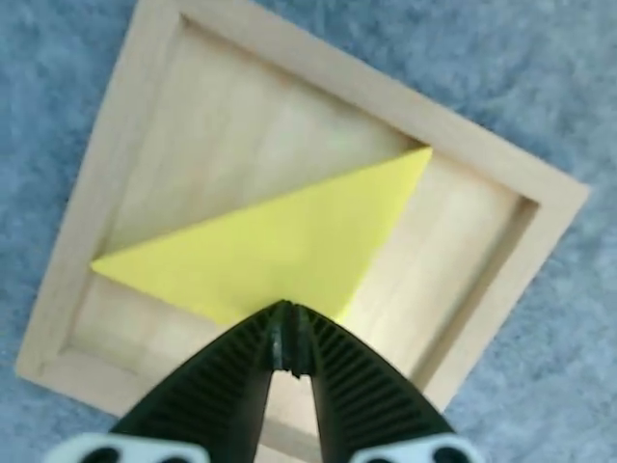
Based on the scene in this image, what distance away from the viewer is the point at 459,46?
11.4cm

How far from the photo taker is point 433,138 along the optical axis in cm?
11.3

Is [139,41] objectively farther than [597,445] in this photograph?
No

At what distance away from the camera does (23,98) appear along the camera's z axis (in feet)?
0.385

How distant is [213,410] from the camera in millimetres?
82

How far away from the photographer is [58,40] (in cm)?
11.4

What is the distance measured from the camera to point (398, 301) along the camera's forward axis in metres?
0.131

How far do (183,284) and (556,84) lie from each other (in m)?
0.114

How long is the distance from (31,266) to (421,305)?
11.7 cm

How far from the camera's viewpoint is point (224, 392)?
8.7 centimetres

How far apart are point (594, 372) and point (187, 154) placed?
0.141m

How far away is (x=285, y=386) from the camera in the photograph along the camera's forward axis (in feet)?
0.451

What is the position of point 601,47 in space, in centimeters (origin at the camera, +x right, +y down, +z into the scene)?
(7.4, -4.9, 11.4)

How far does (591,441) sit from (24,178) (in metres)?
0.194

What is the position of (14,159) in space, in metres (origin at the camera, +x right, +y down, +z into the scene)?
(-0.085, -0.020, 0.121)

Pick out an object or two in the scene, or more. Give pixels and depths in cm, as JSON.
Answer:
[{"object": "tray", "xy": [97, 194], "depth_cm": 11.3}, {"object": "yellow triangle", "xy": [280, 242], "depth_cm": 11.7}]

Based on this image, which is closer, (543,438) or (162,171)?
(162,171)
